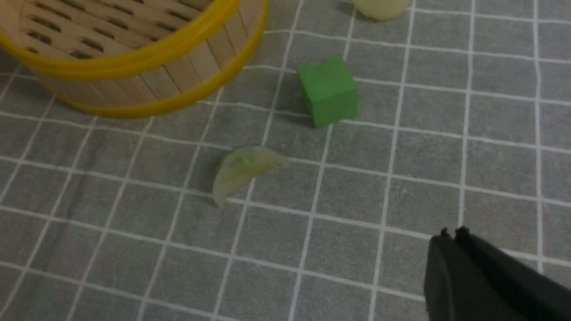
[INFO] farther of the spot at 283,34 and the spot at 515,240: The spot at 283,34
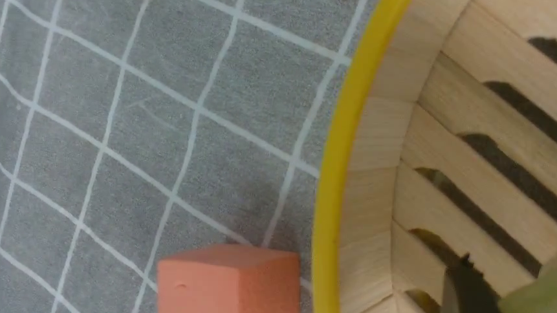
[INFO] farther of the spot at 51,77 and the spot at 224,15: The spot at 51,77
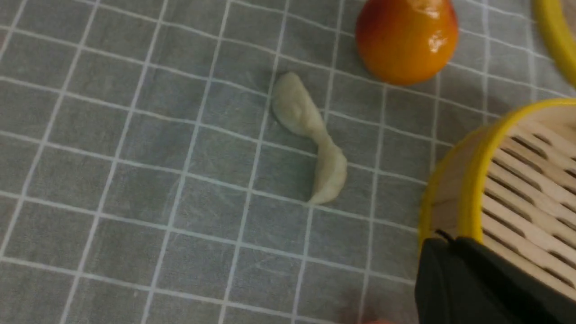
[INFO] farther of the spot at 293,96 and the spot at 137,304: The spot at 293,96
